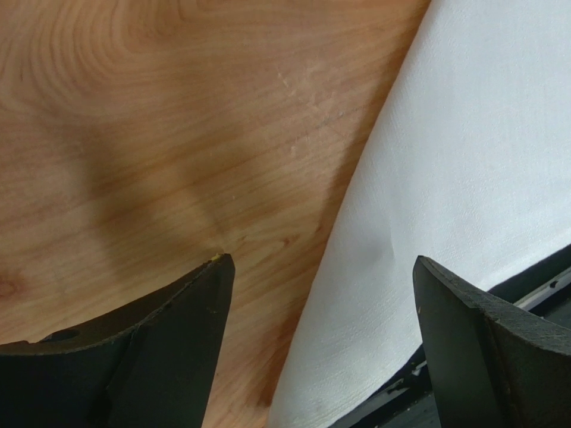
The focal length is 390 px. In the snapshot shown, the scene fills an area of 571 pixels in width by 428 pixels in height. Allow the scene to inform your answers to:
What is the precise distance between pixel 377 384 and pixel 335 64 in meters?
0.151

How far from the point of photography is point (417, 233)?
17.5 cm

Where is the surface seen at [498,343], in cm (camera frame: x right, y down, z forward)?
(4.3, 2.6, 7.4)

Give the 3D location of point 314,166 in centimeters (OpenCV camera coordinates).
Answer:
(1.2, -1.9, 15.5)

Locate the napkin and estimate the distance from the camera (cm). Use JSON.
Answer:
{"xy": [520, 134], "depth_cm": 17.4}

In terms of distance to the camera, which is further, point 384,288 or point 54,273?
point 384,288

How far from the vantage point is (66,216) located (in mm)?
140

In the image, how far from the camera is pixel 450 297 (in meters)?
0.103

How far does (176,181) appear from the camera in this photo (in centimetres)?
14.5

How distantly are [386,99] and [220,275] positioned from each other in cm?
9.5

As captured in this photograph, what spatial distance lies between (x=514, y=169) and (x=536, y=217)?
0.110 feet

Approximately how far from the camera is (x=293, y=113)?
14.8 cm

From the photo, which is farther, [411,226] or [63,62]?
[411,226]

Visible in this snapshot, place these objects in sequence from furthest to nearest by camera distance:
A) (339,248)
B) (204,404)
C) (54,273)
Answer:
1. (339,248)
2. (54,273)
3. (204,404)

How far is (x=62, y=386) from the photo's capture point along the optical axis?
0.188 ft

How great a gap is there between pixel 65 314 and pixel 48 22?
3.87 inches

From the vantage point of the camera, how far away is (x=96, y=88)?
0.131 metres

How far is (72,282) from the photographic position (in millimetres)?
146
